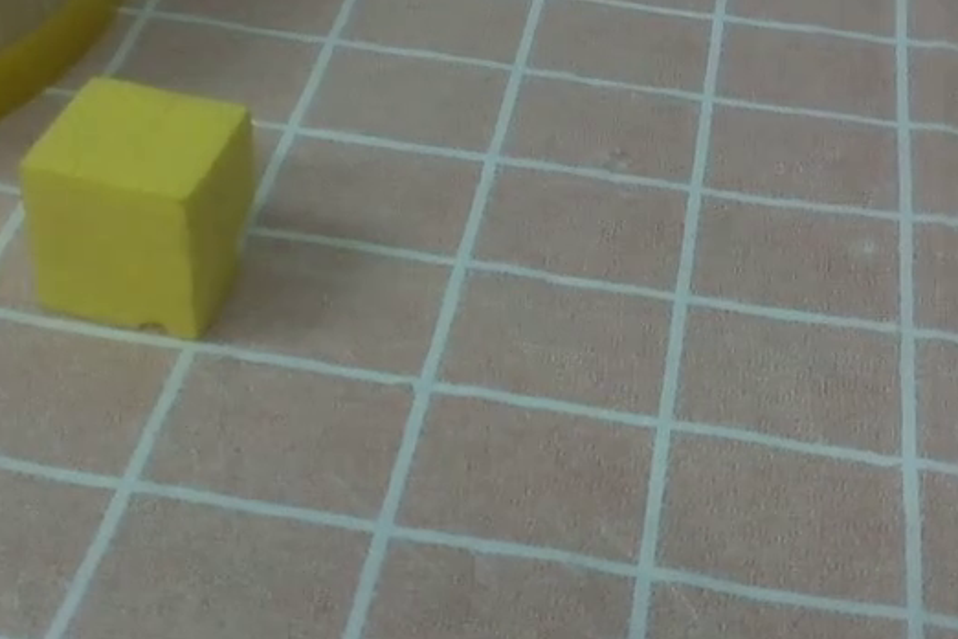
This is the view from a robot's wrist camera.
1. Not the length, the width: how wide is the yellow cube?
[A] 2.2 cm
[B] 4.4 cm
B
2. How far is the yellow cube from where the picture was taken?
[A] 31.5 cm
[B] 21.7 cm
A
